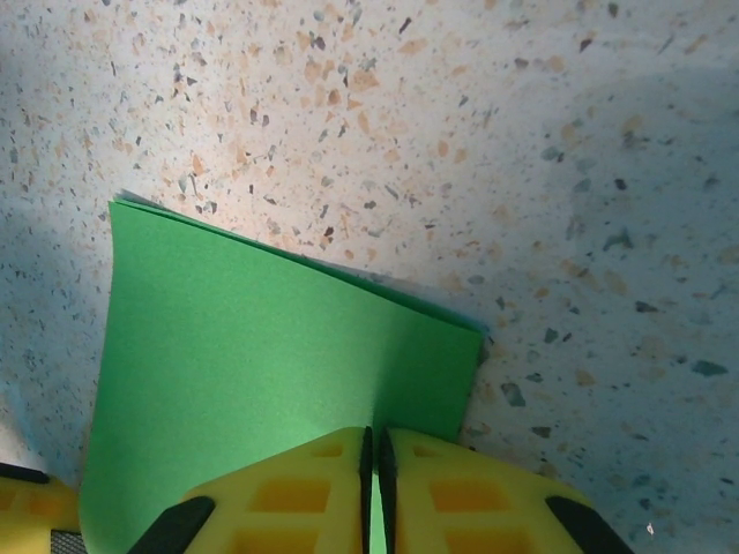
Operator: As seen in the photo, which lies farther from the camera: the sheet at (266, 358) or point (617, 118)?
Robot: sheet at (266, 358)
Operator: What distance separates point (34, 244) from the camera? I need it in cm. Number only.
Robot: 14.0
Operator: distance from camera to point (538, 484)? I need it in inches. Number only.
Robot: 2.6
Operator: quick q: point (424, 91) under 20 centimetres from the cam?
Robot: yes
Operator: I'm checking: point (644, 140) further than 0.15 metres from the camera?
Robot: no
